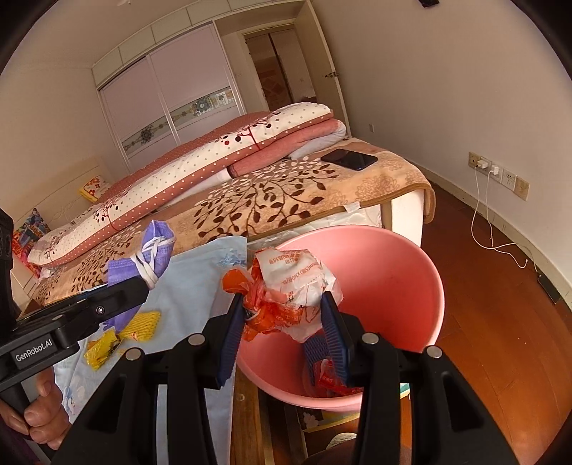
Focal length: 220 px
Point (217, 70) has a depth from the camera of 1849 millimetres.
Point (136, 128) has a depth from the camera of 2063 millimetres.
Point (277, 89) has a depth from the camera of 2824 millimetres.
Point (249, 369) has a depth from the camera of 163 millimetres.
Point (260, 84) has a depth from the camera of 2518 millimetres.
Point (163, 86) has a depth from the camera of 1837 millimetres.
